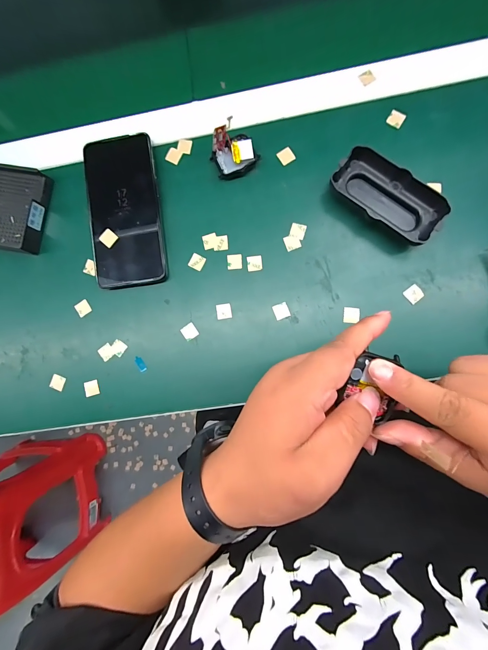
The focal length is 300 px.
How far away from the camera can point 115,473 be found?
1.036 meters

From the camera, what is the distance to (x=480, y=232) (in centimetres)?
30.2

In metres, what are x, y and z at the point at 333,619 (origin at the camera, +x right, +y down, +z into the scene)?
(0.052, 0.172, 0.173)

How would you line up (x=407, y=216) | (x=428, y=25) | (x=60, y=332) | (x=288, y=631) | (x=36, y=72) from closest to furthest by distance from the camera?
(x=288, y=631) → (x=407, y=216) → (x=60, y=332) → (x=36, y=72) → (x=428, y=25)

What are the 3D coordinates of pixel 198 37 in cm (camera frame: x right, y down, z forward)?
(-16.5, -103.4, 106.2)

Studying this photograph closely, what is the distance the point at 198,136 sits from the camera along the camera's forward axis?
1.093ft

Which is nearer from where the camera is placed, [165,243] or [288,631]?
[288,631]

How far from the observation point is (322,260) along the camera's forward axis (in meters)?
0.311

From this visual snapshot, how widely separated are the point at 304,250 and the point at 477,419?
212mm

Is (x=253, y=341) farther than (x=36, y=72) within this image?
No

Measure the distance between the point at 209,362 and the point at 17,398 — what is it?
0.227 metres

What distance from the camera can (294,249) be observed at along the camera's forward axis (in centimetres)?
31.4

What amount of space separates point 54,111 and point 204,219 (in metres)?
0.973

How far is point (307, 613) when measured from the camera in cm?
17.7

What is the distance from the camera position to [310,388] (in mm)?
161

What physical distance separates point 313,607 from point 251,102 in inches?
17.87

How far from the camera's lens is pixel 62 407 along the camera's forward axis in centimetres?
33.0

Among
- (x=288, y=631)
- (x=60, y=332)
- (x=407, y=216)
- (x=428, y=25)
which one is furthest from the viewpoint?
(x=428, y=25)

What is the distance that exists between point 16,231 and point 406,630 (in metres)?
0.474

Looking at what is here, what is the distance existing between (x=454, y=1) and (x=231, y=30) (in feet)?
2.399

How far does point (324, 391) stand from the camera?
0.534 ft

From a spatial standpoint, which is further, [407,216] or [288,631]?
[407,216]

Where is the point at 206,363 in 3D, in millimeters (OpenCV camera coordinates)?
(-40, 41, 316)
